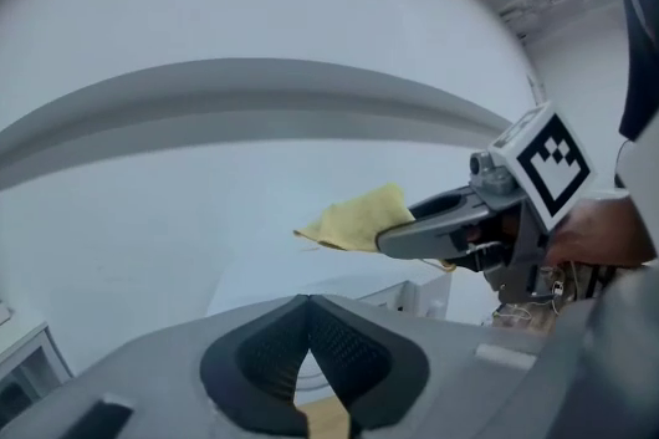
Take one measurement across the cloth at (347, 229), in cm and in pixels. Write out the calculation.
Actual size ≈ 9.8 cm
Opposite edges: (315, 242), (407, 207)
Apparent size = √((407 − 315)² + (242 − 207)²) = 98 px
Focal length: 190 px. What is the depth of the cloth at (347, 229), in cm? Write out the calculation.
Depth = focal length × actual size ÷ apparent size = 190 × 9.8 ÷ 98 = 19.0 cm
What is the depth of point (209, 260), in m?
0.508
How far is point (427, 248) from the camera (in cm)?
13.9
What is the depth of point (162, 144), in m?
0.461
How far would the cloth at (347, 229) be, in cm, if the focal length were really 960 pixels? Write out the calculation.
Depth = focal length × actual size ÷ apparent size = 960 × 9.8 ÷ 98 = 96.0 cm
